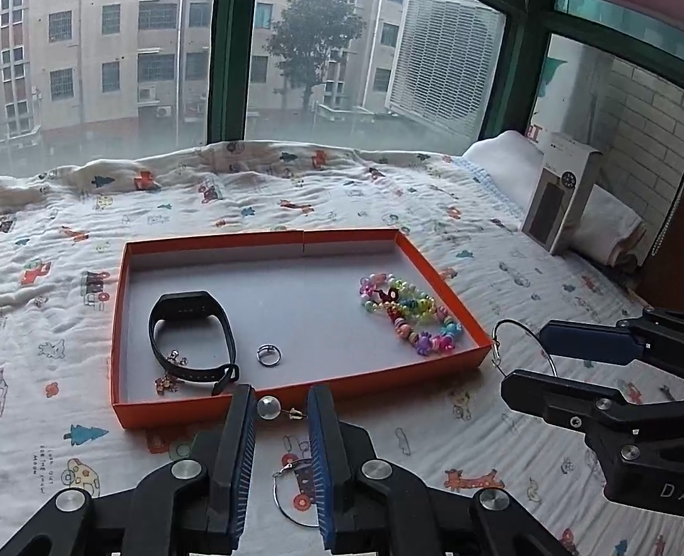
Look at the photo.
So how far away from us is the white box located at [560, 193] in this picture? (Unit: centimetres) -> about 51.2 cm
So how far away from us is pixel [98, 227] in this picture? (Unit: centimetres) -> about 37.9 cm
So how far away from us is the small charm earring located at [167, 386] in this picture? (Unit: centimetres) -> about 24.9 cm
